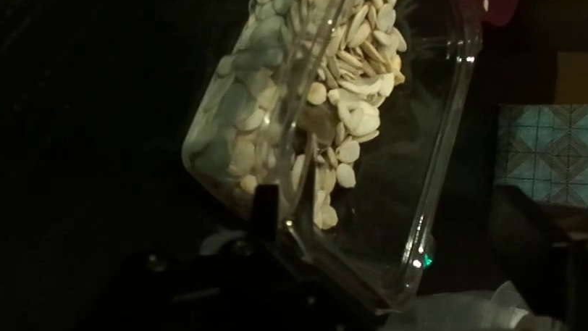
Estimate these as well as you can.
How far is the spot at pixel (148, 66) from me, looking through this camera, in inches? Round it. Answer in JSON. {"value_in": 8}
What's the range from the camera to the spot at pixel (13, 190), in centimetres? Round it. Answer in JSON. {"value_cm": 17}
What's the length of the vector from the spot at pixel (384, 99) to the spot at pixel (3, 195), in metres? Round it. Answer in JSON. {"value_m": 0.20}
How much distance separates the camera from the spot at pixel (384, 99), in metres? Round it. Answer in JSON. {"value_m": 0.30}
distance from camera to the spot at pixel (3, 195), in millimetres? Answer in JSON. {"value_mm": 167}
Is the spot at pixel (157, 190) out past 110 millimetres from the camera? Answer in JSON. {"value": true}
